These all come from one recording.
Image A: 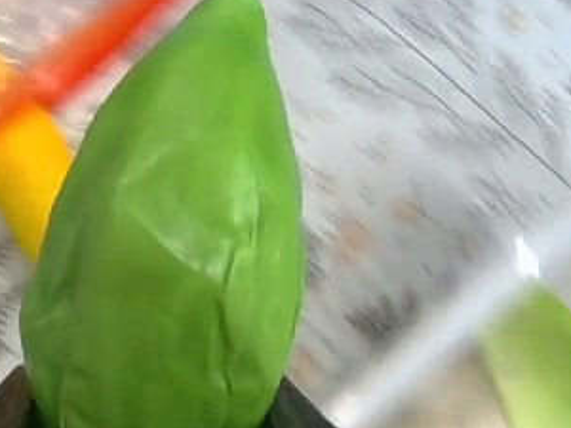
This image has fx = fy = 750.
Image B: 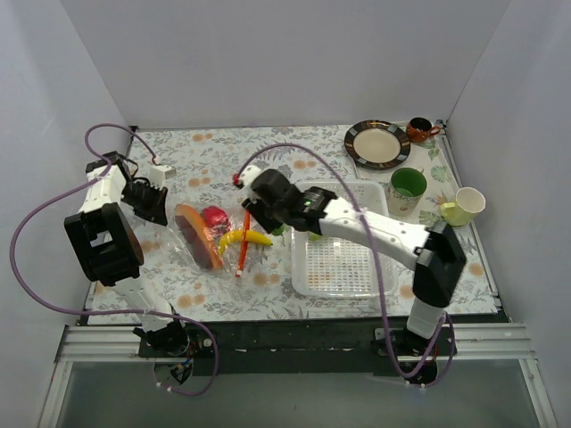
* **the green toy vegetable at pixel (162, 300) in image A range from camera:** 96 millimeters
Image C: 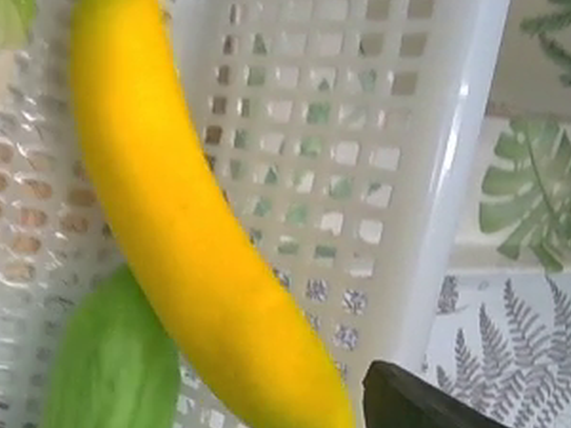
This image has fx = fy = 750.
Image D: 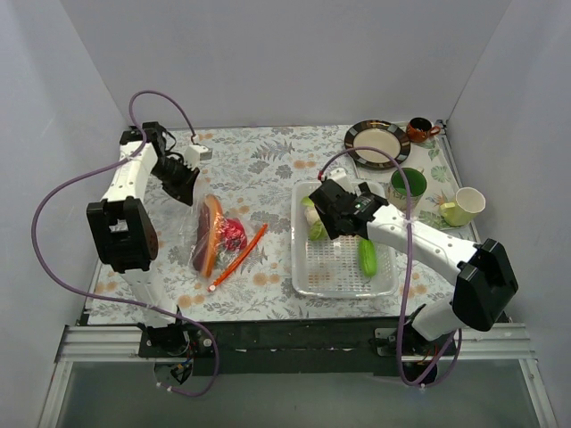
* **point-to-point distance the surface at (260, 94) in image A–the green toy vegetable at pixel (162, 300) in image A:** 31 millimeters
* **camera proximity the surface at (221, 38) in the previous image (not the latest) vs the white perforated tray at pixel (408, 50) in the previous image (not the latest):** the white perforated tray at pixel (408, 50) in the previous image (not the latest)
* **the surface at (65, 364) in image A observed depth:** 101 millimeters
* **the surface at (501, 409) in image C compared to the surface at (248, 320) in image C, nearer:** the surface at (248, 320) in image C
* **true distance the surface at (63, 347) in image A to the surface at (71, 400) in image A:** 8 millimeters
